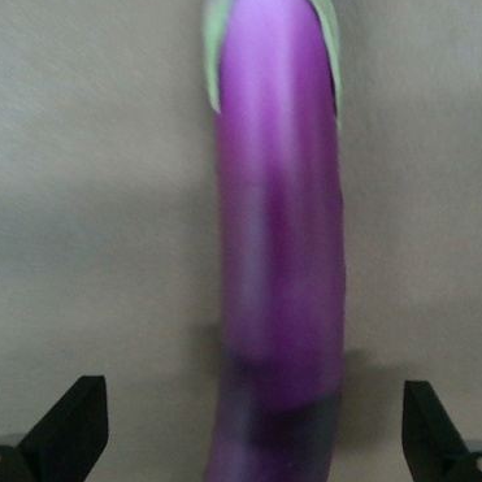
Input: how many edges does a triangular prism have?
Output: nine edges
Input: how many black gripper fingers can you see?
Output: there are two black gripper fingers.
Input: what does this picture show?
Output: a long purple eggplant with a green cap lies on a plain greyish-beige surface, with two black gripper fingers at the lower edges.
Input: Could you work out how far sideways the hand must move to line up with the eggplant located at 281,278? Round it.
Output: right: 1 centimetre
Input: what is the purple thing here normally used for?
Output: cooking and eating
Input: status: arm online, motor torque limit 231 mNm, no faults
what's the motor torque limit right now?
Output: the motor torque limit is 231 mNm.
